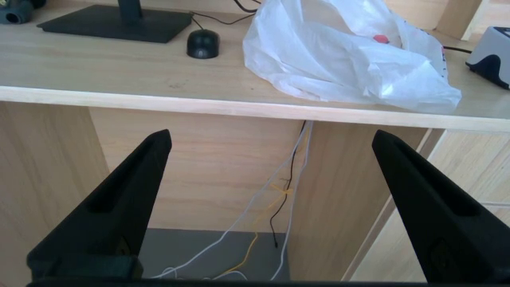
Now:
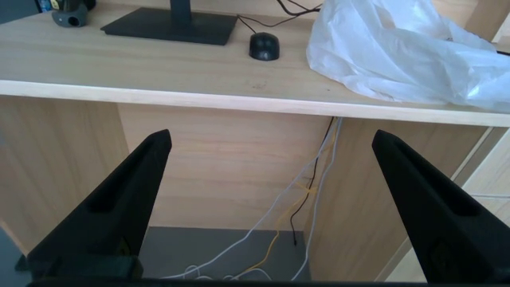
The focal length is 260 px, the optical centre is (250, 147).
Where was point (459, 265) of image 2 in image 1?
on the gripper
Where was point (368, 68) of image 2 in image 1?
[293, 65]
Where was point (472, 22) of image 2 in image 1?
[444, 19]
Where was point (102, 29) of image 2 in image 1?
[39, 26]
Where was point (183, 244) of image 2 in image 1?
[162, 244]
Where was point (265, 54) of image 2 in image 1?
[200, 52]
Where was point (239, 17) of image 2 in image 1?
[193, 15]
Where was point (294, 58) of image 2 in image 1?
[233, 56]
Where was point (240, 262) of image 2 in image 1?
[218, 264]
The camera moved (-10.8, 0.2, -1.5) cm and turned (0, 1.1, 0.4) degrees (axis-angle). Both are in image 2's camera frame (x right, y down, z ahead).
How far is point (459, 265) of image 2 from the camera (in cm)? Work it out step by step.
Same point in image 1: it moves with the camera, so can't triangulate
Depth ≈ 7.3 cm
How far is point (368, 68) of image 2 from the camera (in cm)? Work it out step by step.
Same point in image 1: (293, 65)
Lens distortion: small
Without the rotation = (293, 65) rotated by (0, -1.1, -0.4) degrees = (287, 65)
Disparity in x = 287 - 368 = -81 px
Pixels from centre = 287 - 250 = 37 px
Depth = (focal length * move right - pixels from centre * move ahead) / disparity = (260 * (-10.8) - 37 * (-1.5)) / (-81) = (-2808 - (-55.5)) / (-81) = -2752.5 / (-81) = 34.0 cm
